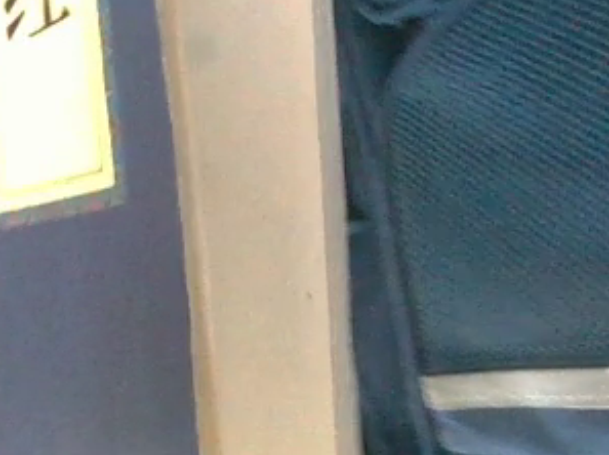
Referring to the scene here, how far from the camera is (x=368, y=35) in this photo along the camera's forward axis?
0.824 feet

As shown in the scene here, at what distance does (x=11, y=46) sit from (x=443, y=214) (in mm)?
139

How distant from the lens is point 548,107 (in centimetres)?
19.8

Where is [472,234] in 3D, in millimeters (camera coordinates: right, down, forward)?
(43, 2, 213)

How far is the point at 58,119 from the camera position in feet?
0.327

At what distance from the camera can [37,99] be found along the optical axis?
0.102 meters

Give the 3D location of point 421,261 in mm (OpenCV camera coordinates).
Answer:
(31, 10, 225)

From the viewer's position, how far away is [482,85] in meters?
0.212

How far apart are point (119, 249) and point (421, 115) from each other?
0.484 ft

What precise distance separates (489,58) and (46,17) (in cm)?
13.7

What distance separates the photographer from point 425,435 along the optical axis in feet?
0.737

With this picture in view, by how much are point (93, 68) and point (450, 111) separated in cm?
13.9

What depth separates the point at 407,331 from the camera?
0.228 m

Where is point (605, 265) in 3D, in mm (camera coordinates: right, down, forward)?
(66, 9, 185)

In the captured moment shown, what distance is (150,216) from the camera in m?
0.090

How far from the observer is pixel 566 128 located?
0.635ft
